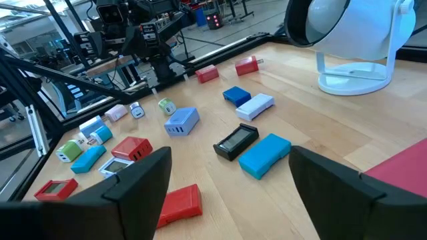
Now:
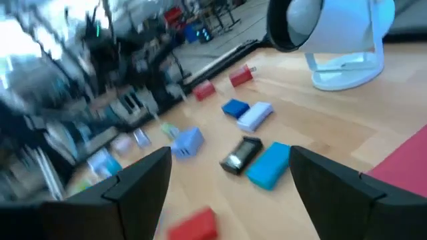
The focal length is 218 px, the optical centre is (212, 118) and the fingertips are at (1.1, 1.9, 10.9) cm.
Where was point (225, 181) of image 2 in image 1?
[216, 163]
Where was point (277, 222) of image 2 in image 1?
[261, 209]
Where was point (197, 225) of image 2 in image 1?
[181, 200]
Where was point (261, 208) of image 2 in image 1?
[247, 194]
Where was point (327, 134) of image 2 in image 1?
[325, 135]
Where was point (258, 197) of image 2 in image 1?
[246, 184]
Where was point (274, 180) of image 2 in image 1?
[265, 170]
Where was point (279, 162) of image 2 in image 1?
[273, 153]
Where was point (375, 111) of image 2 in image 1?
[374, 120]
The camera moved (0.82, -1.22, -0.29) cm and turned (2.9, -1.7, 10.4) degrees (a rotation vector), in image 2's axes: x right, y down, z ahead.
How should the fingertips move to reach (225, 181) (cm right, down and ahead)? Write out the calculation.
In image 1: (216, 163)
Lens distortion: small
With the camera's turn undone = (216, 163) rotated by (-2.9, 1.7, -10.4) degrees = (232, 173)
Disparity in y = 173 - 181 = -8 px, too small to triangulate
Depth ≈ 30.9 cm
Right of the camera = (x - centre x) · depth / focal length = (225 - 212) · 30.9 / 218 = 1.8 cm
Down from the camera = (y - centre y) · depth / focal length = (181 - 118) · 30.9 / 218 = 8.9 cm
Offset = (right, down, depth) - fingertips = (1.8, 8.9, 30.9) - (1.1, 1.9, 10.9) = (0.7, 7.0, 20.0) cm
Would closing now pinch that exact spot? no
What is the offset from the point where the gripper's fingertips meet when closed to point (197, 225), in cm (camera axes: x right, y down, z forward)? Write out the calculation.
In image 1: (181, 200)
Lens distortion: small
With the camera's turn undone = (181, 200) rotated by (-2.9, 1.7, -10.4) degrees = (204, 216)
Disparity in y = 216 - 225 = -9 px, too small to triangulate
Depth ≈ 24.9 cm
Right of the camera = (x - centre x) · depth / focal length = (197 - 212) · 24.9 / 218 = -1.7 cm
Down from the camera = (y - centre y) · depth / focal length = (225 - 118) · 24.9 / 218 = 12.2 cm
Offset = (right, down, depth) - fingertips = (-1.7, 12.2, 24.9) - (1.1, 1.9, 10.9) = (-2.8, 10.3, 14.0) cm
Would closing now pinch that exact spot? no
